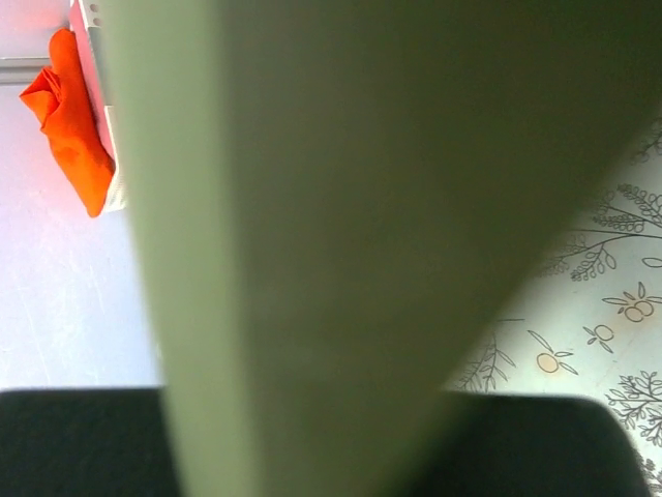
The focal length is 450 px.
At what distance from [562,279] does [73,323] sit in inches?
28.26

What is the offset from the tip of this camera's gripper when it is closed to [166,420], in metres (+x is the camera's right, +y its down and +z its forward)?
(-0.003, -0.007, -0.116)

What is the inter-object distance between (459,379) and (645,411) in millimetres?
74

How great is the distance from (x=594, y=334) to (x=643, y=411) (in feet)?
0.092

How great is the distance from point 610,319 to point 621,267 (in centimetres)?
1.9

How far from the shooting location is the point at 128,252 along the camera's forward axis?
0.721m

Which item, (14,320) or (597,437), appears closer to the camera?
(597,437)

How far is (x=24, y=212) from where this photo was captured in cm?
64.1

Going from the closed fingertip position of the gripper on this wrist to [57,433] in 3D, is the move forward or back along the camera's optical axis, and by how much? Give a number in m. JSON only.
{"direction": "back", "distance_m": 0.118}

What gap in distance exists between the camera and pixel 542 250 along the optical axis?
0.558 ft

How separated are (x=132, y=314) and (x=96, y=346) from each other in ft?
0.242

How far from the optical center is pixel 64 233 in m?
0.670

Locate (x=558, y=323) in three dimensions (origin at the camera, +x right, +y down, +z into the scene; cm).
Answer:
(8.5, 2.8, 17.2)

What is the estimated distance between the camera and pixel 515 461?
31 millimetres

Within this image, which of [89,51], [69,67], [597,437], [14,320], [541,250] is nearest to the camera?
[597,437]

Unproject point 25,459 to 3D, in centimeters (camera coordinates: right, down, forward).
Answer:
(-2.1, 1.5, 2.9)

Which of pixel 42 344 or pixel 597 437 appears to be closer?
pixel 597 437

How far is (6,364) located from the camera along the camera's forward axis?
63.3cm

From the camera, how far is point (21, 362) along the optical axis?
25.29 inches

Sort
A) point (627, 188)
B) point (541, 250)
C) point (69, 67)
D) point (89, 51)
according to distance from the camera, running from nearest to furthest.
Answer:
point (627, 188), point (541, 250), point (89, 51), point (69, 67)

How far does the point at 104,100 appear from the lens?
43.2 centimetres

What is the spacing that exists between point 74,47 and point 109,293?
37.3cm

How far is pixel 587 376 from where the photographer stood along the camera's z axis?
0.167m

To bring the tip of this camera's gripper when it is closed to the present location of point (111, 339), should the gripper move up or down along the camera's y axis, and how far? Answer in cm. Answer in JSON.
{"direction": "down", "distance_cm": 12.8}

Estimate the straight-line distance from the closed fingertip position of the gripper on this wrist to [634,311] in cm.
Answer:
10.7

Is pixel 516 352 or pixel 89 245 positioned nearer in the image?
pixel 516 352

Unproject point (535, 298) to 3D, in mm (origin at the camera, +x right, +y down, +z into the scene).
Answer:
(79, 20, 177)
